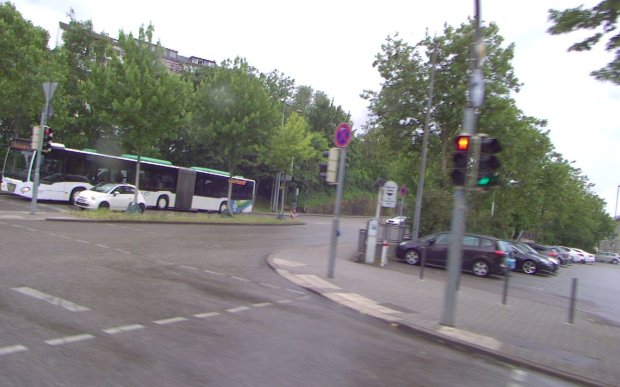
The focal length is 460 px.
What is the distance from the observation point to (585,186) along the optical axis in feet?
185

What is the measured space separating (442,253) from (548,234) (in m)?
41.7

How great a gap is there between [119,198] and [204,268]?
45.0ft

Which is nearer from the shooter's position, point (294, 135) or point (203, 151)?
point (294, 135)

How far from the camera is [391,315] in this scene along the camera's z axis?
8020mm

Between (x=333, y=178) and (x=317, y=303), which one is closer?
(x=317, y=303)

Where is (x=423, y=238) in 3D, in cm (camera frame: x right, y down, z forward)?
(571, 221, 2332)

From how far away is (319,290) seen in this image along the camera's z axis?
31.1ft

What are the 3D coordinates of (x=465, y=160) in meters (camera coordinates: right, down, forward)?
(2.52, -0.51, 7.59)

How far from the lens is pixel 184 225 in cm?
2108

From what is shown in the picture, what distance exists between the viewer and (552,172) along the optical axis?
119 feet

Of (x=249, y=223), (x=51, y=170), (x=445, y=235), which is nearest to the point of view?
(x=445, y=235)

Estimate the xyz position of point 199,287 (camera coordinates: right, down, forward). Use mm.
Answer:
(-2038, 1660, 8211)

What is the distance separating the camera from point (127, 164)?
25930 millimetres

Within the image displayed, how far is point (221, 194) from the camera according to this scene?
111 feet

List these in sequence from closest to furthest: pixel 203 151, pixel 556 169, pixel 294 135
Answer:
pixel 294 135
pixel 556 169
pixel 203 151

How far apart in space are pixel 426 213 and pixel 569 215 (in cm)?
3860

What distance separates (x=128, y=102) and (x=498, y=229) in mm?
29996

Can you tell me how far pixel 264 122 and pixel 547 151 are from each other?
17884mm

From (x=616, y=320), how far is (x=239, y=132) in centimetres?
1813

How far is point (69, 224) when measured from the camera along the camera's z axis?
15.5 meters

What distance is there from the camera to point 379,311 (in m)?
8.30

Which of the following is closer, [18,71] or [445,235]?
[445,235]
